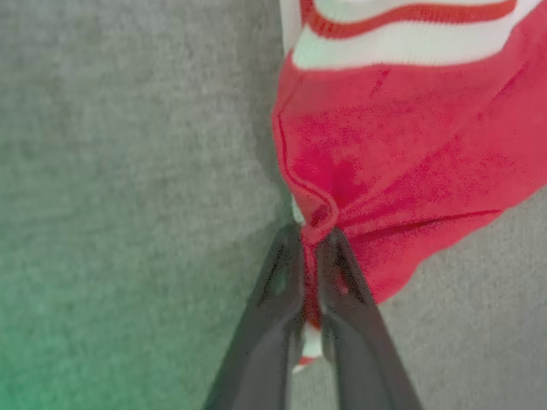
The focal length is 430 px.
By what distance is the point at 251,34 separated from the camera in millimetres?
102

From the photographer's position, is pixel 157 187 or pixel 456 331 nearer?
pixel 157 187

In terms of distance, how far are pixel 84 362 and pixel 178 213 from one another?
0.117 ft

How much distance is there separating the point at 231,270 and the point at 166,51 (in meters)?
0.052

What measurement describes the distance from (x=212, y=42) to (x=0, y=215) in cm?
5.6

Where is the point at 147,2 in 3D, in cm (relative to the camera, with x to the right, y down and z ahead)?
(-2.8, -4.5, 9.3)

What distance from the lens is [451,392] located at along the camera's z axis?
0.472ft

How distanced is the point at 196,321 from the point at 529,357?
0.440 feet

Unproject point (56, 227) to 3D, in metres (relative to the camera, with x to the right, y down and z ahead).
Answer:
(-0.043, 0.004, 0.091)

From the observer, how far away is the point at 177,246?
99 millimetres

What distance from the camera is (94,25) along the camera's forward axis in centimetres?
9.0

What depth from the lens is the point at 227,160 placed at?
0.333ft

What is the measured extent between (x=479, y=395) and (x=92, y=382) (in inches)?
5.01

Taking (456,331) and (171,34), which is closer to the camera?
(171,34)

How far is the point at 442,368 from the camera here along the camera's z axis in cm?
14.1

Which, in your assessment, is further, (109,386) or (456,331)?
(456,331)

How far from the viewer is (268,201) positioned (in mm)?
105

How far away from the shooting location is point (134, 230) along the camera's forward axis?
0.314 feet

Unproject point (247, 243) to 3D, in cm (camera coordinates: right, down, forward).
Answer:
(-0.6, 0.9, 10.5)

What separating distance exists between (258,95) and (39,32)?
0.047 meters

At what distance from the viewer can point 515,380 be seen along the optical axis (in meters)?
0.159
